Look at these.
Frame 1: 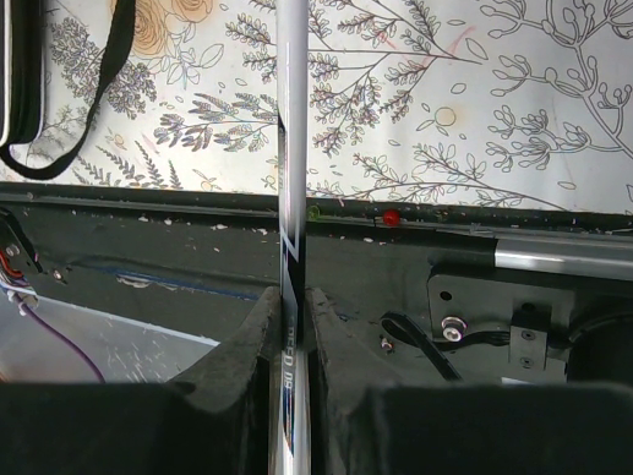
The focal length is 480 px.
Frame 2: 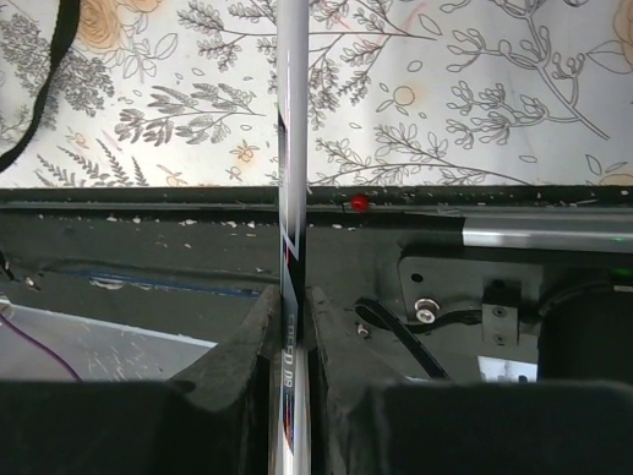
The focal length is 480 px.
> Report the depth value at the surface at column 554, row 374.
Around 19.7 cm.
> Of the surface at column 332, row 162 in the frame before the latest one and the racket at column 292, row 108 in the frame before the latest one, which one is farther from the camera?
The surface at column 332, row 162 in the frame before the latest one.
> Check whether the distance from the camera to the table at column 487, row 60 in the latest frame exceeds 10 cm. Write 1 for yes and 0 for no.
1
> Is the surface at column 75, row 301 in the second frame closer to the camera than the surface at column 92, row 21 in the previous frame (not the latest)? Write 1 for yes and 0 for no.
0
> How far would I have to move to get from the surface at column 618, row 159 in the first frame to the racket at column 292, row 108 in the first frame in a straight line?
Around 14.8 cm.
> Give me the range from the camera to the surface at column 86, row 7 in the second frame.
Around 24.5 cm.
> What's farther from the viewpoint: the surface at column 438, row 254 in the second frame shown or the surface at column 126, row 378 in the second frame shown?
The surface at column 126, row 378 in the second frame shown.
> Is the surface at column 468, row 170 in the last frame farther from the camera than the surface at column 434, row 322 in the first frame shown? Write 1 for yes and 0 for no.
0
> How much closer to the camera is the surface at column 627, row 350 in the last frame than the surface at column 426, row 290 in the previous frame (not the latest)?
8.7 cm.
